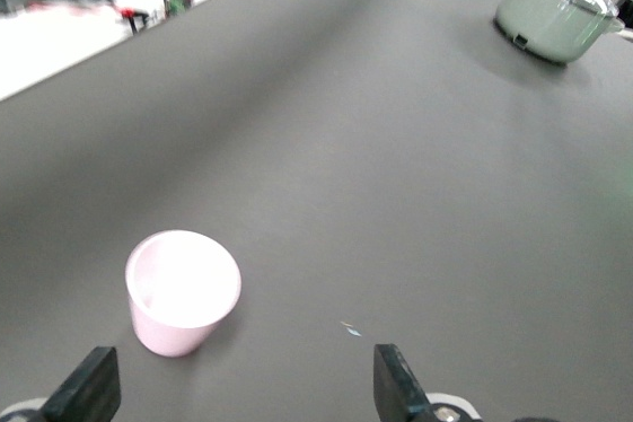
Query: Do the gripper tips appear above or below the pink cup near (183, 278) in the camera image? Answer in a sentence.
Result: In the camera image, the gripper tips are below the pink cup near (183, 278).
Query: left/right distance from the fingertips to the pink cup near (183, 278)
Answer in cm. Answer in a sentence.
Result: I need to move sideways to line up with the pink cup near (183, 278), and the move is 6.2 cm to the left.
